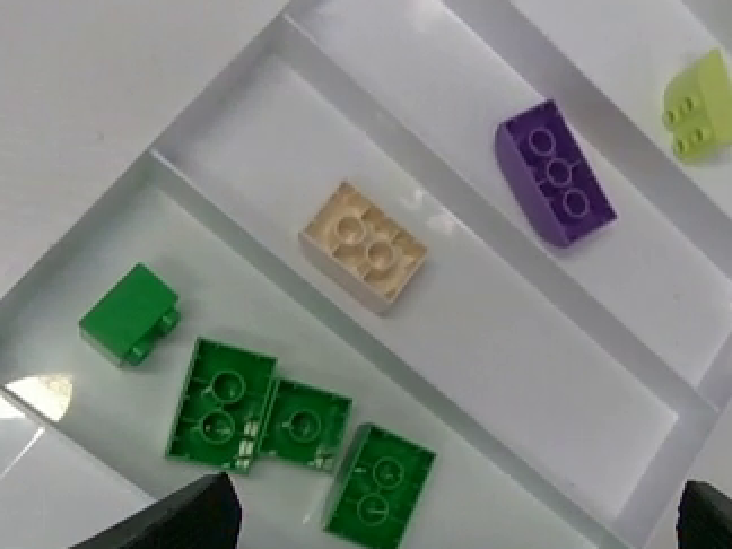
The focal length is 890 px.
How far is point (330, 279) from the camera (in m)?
0.381
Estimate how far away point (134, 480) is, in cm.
34.6
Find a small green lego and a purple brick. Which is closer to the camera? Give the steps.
Small green lego: pixel (123, 326), depth ~ 32.1 cm
Purple brick: pixel (554, 186), depth ~ 41.3 cm
Comparison: 32.1 < 41.3
Closer to the camera: small green lego
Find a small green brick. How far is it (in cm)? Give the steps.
Location: (385, 473)
Edge pixels: (354, 543), (399, 439)
Size in pixels = sqrt((399 - 354)**2 + (543 - 439)**2) = 113 px
True size ~ 4.7 cm
Depth = focal length * true size / size in pixels = 890 * 4.7 / 113 = 37.0 cm
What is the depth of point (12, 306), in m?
0.318
